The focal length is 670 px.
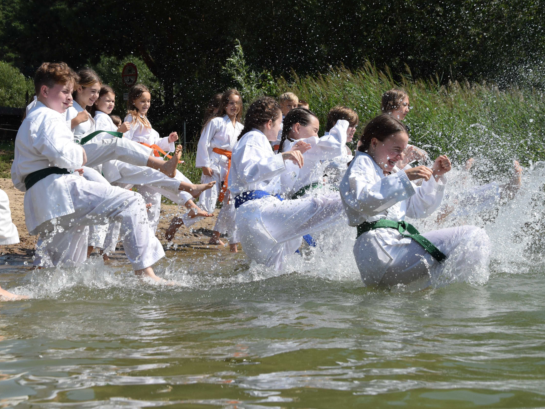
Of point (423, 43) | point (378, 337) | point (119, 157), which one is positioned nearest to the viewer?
point (378, 337)

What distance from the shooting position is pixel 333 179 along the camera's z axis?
709 cm

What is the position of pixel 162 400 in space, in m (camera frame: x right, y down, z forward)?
(-0.42, 0.75, 2.53)

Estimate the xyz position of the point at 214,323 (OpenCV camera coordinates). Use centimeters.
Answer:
(-34, 71, 394)

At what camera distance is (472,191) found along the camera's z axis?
7.24 m

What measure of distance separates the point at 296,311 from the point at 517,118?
31.8ft

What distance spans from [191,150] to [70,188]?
12.1 meters

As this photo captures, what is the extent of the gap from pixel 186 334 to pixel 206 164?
5799 millimetres

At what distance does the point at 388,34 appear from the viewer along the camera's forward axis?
20.4 m

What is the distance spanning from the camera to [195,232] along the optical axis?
10052 millimetres

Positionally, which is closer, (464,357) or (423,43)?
(464,357)

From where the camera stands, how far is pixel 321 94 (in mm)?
13753

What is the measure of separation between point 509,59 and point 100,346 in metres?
18.8

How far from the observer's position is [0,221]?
4.64 meters

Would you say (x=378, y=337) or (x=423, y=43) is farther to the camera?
(x=423, y=43)

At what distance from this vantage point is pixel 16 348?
3.27 metres

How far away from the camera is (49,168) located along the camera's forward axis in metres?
5.28

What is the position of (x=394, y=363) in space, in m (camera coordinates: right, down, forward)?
(0.55, 0.71, 3.00)

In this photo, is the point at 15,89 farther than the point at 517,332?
Yes

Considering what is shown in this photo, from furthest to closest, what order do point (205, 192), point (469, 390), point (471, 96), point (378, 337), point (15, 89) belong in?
1. point (15, 89)
2. point (471, 96)
3. point (205, 192)
4. point (378, 337)
5. point (469, 390)

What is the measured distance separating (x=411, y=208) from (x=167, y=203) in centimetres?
729

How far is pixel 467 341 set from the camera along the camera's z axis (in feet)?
11.1

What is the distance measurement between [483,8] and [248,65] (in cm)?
696
